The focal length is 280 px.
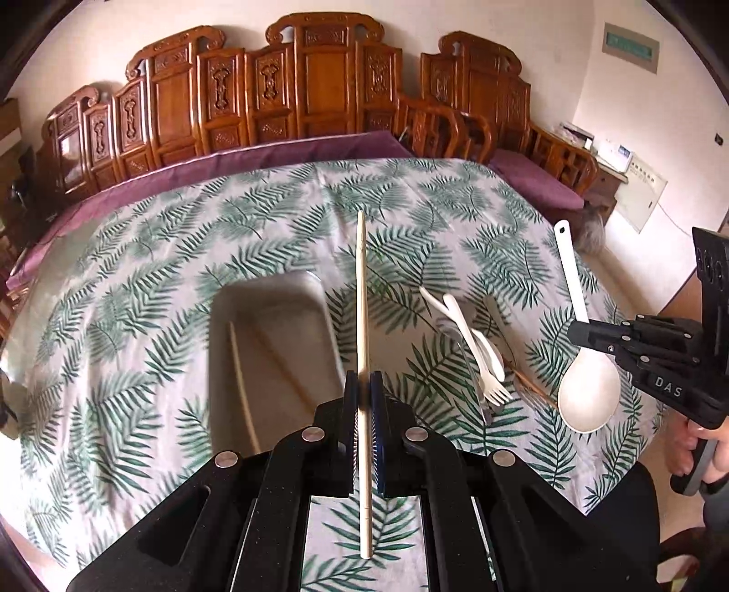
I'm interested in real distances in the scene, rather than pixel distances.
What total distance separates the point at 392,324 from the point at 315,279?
0.342 ft

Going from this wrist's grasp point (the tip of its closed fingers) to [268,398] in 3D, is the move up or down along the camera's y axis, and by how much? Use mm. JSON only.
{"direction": "down", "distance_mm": 54}

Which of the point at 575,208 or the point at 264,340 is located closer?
the point at 264,340

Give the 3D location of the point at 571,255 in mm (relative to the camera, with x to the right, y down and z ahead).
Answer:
(162, -43, 173)

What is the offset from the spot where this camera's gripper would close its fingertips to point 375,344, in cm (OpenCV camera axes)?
(1.2, 0.3, 18.2)

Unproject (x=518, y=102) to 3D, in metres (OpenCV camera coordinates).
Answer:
(0.874, -1.178, 1.082)

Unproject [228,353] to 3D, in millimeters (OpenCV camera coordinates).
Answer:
(-148, 48, 280)

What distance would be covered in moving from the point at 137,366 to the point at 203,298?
13.3 centimetres

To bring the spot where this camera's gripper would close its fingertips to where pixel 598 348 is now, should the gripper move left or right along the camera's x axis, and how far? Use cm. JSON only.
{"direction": "right", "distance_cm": 17.0}

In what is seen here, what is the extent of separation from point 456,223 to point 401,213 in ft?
0.341

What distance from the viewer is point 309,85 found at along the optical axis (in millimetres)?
918

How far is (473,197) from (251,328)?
0.529m

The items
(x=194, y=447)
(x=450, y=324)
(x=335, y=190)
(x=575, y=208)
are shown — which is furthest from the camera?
(x=575, y=208)

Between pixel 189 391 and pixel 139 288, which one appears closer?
pixel 189 391

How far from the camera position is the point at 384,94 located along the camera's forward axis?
1010 mm

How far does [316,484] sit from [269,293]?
26.6 centimetres

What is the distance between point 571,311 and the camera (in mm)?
366

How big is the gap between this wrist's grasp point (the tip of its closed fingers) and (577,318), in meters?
0.169

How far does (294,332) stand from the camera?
1.023 ft

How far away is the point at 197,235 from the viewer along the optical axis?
42.0 cm

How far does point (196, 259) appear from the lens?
1.254 ft

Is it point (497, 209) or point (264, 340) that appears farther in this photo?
point (497, 209)

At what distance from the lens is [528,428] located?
25.3 centimetres

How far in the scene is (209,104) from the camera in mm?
841

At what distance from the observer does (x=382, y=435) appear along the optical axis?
80 millimetres

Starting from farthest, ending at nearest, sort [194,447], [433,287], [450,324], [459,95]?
[459,95]
[433,287]
[450,324]
[194,447]

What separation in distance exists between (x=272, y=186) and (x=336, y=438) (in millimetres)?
569
